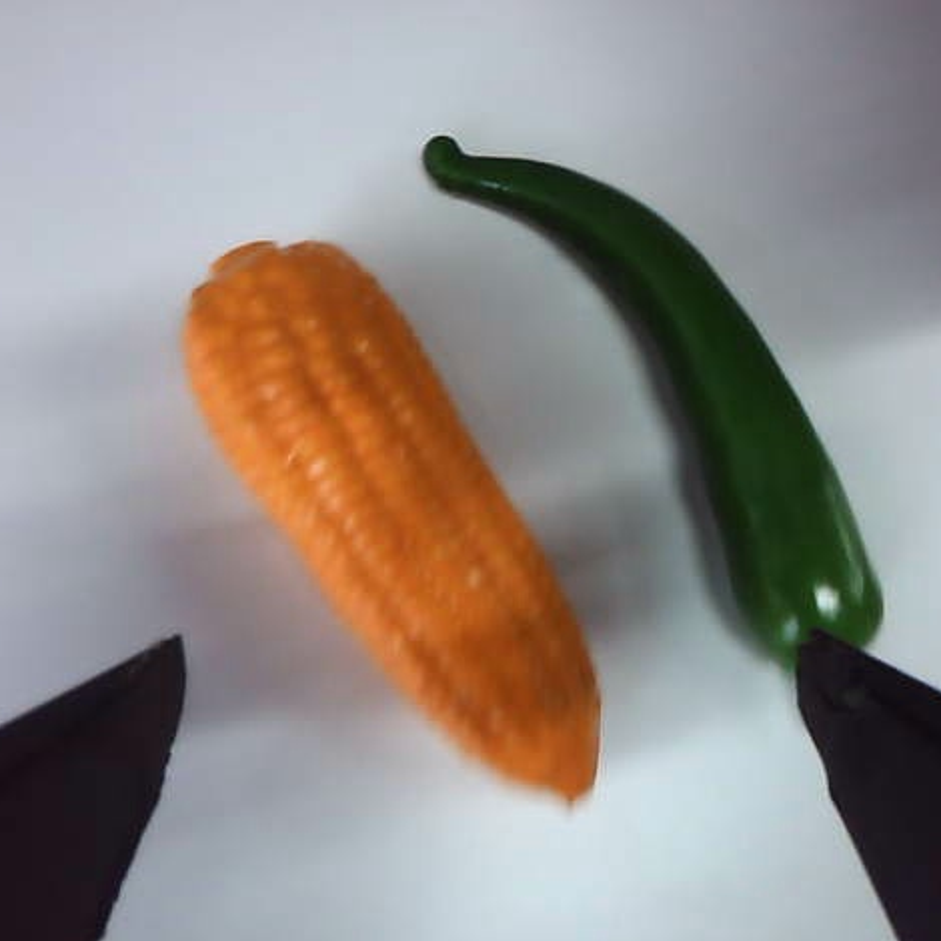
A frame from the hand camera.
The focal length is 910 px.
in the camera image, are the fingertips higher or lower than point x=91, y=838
Higher.
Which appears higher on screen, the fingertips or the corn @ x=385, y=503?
The corn @ x=385, y=503.
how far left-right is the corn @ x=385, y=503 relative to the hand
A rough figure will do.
Left by 0.02 meters.
